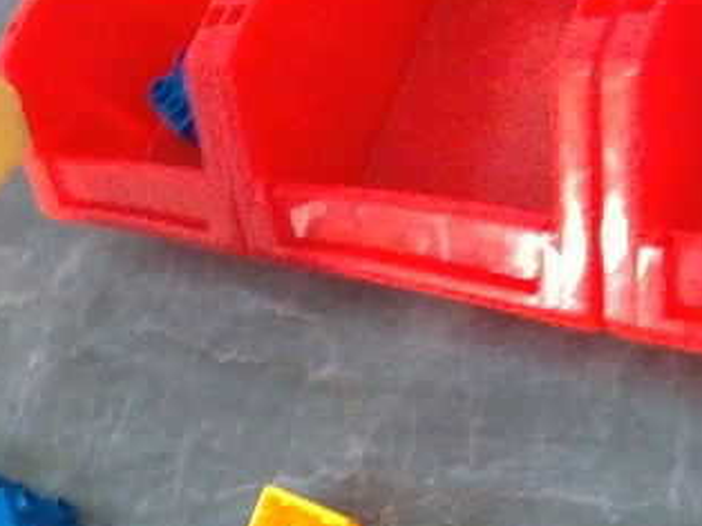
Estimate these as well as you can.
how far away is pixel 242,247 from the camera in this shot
0.286 m

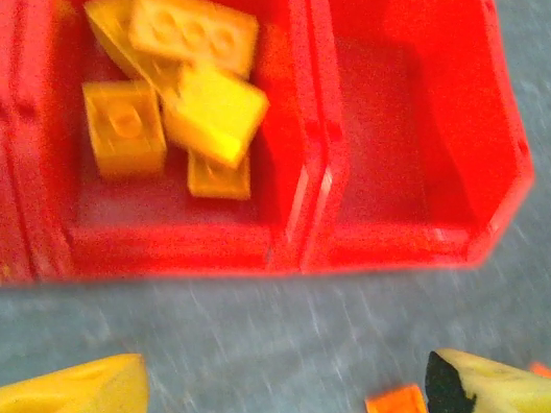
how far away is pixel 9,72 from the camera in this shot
0.151 m

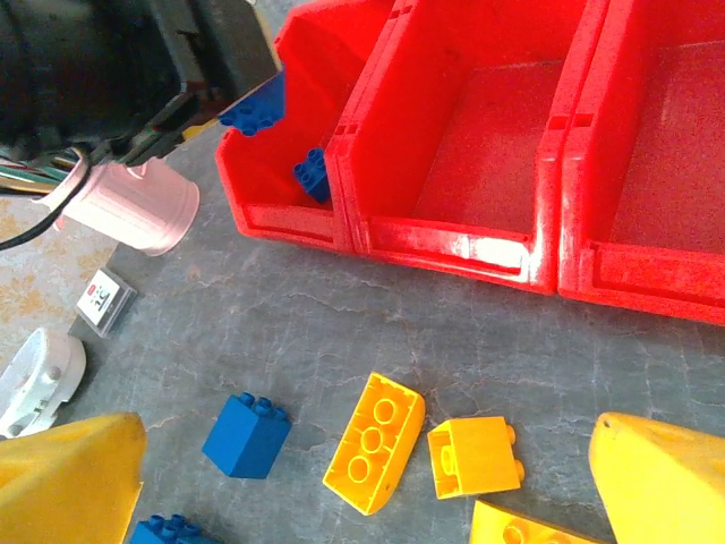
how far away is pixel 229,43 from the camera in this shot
0.201 m

